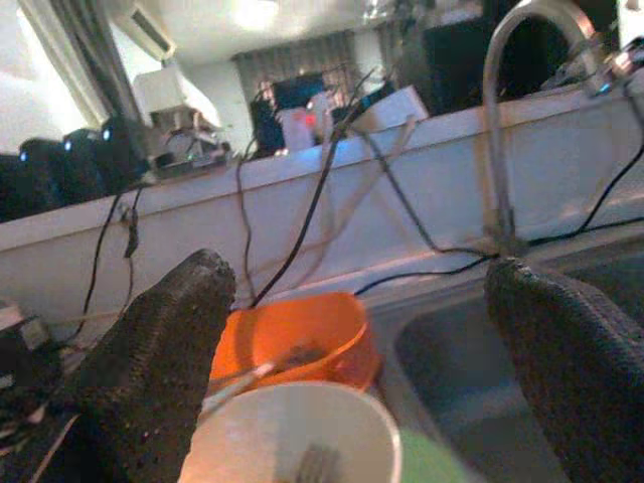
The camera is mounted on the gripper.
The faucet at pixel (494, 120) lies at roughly 538mm from the camera.
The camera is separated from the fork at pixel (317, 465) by 264mm.
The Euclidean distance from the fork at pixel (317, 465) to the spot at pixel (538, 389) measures 224mm.
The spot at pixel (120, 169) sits 590mm from the camera.
